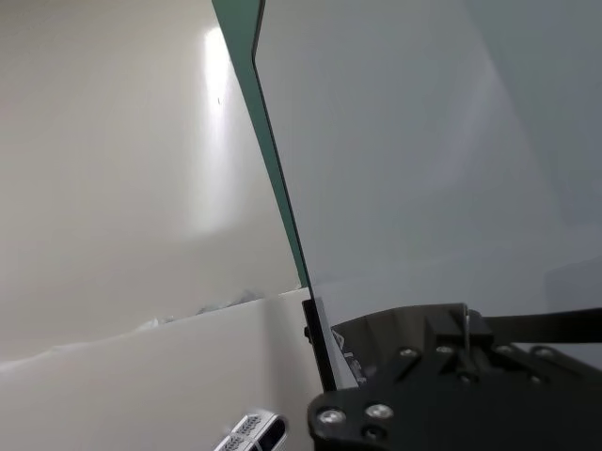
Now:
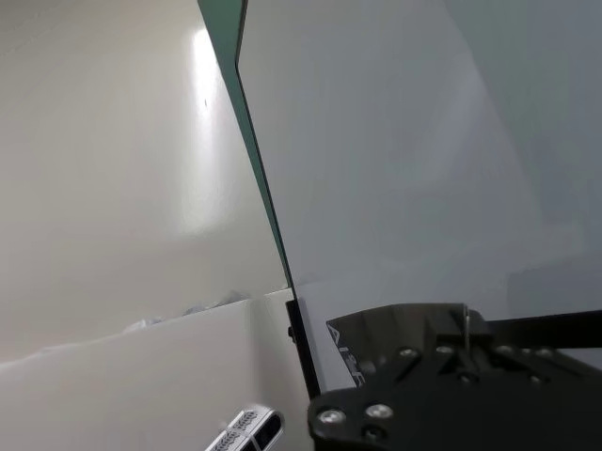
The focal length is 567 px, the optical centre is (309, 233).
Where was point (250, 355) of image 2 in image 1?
[264, 356]
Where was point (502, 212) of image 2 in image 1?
[560, 196]
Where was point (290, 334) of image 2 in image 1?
[306, 334]
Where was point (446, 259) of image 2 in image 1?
[489, 251]
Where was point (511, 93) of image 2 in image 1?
[575, 63]
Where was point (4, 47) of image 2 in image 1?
[16, 44]
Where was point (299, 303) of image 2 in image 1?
[316, 302]
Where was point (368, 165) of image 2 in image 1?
[399, 154]
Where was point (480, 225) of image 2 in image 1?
[532, 212]
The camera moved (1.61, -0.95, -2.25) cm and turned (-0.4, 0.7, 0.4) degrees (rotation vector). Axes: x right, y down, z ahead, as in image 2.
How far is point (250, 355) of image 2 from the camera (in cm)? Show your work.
In image 1: (264, 356)
Lens distortion: small
Without the rotation = (264, 356) rotated by (0.4, -0.7, -0.4) degrees = (258, 352)
Parallax in x = 258 - 250 = 8 px, too small to triangulate
Estimated depth ≈ 107.4 cm
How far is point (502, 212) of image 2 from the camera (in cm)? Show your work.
In image 1: (560, 196)
Lens distortion: small
Without the rotation = (560, 196) rotated by (0.4, -0.7, -0.4) degrees = (552, 191)
Parallax in x = 552 - 502 = 50 px
Pixels from centre = 552 - 309 = 243 px
Depth = (focal length * move right - pixels from centre * move ahead) / parallax = (567 * 1.61 - 243 * (-2.25)) / 50 = (912.87 - (-546.75)) / 50 = 1459.62 / 50 = 29.2 cm
